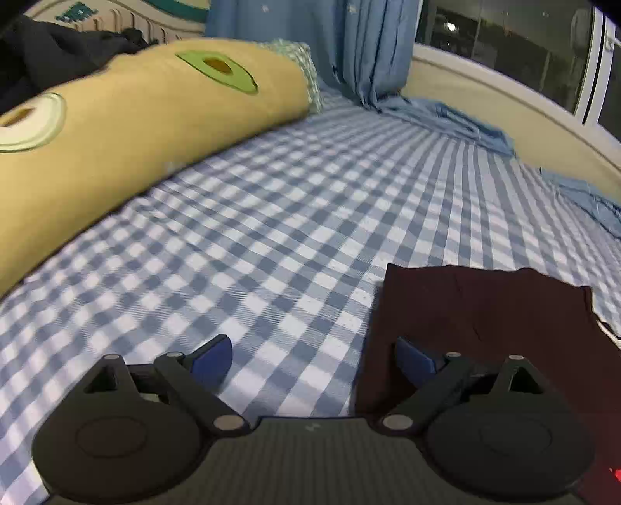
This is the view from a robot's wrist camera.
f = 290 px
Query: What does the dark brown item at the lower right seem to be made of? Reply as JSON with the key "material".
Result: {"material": "fabric"}
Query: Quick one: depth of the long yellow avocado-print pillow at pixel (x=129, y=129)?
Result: Maybe 22.8 cm.
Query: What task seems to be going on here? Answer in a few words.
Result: Possibly folding or picking up clothing
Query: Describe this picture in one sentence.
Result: A black gripper with blue pads is held over a bed with a blue-and-white checked sheet, with a dark brown piece of cloth in front of it and a long yellow avocado-print pillow to the left.
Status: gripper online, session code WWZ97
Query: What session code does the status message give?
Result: The session code is WWZ97.
